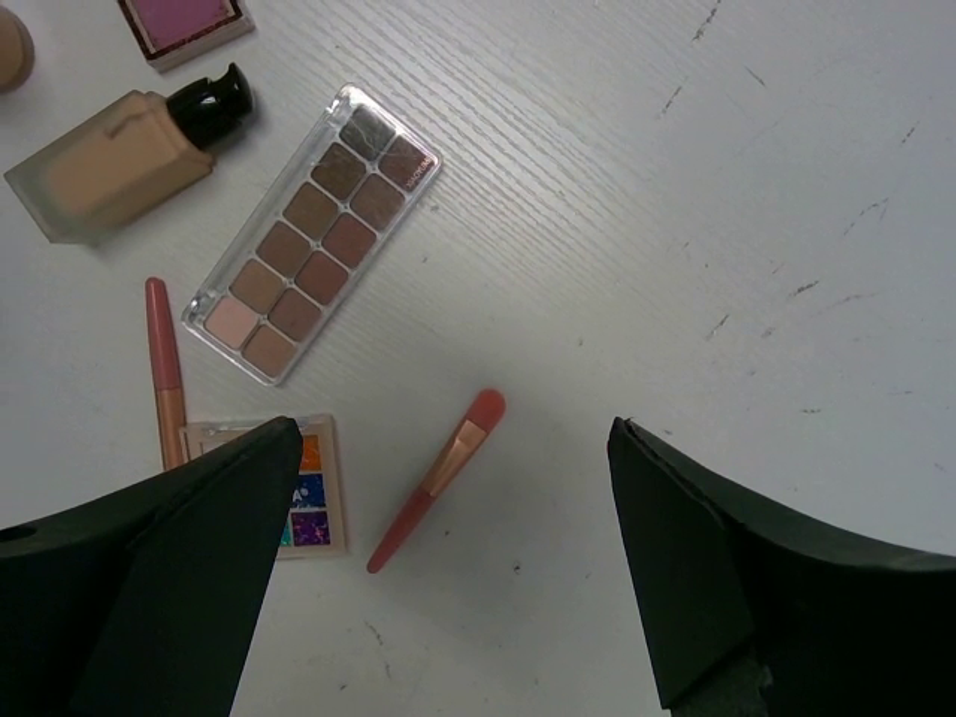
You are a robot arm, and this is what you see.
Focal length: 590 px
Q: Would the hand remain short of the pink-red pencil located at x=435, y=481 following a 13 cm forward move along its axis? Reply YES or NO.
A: NO
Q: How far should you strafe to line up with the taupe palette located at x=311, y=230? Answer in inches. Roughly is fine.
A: left by 3 in
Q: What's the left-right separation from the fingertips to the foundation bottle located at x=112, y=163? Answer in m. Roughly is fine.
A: left by 0.14 m
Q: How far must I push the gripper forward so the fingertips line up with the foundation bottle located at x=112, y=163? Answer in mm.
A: 125 mm
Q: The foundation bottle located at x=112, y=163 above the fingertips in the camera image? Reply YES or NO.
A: YES
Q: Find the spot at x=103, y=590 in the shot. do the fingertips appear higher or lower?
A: higher
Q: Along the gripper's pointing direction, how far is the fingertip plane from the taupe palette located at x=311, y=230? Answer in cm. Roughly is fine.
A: 13 cm
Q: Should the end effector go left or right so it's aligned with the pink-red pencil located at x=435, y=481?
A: left
